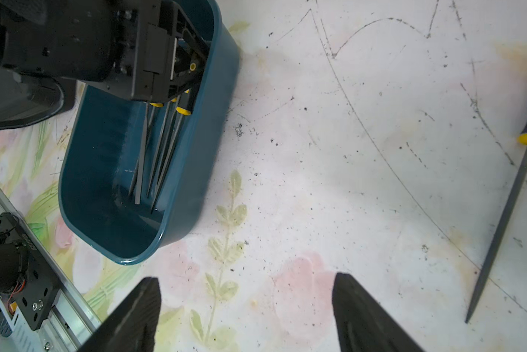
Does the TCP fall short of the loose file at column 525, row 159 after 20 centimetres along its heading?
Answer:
No.
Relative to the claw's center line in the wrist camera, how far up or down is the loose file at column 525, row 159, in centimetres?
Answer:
About 0.9 centimetres up.
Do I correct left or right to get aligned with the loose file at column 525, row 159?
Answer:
Confirmed: right.
